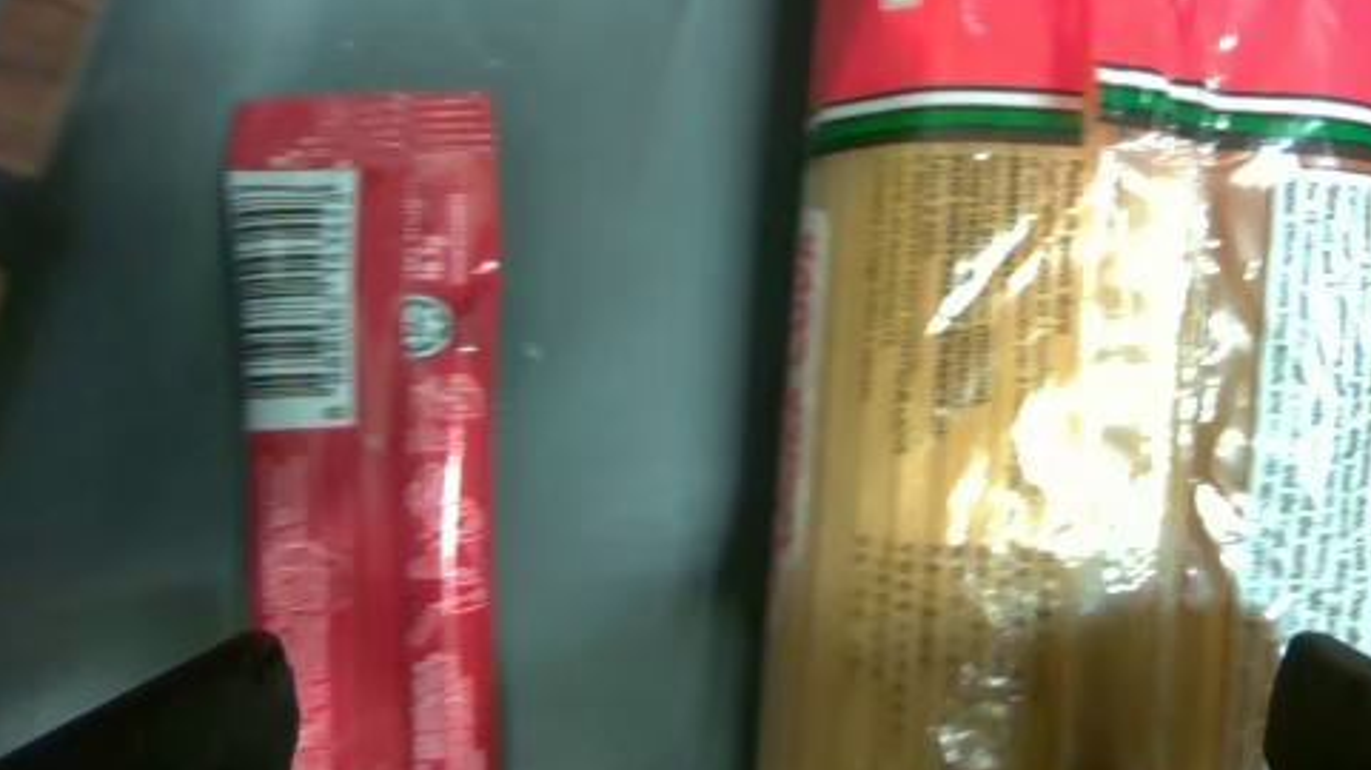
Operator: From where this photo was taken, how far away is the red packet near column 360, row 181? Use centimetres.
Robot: ~11.3cm
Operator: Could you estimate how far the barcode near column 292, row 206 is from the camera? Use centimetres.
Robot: ~11.1cm
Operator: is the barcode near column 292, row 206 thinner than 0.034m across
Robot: yes
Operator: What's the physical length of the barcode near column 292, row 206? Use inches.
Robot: ~1.2in
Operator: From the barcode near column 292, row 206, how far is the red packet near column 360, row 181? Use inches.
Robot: ~0.3in
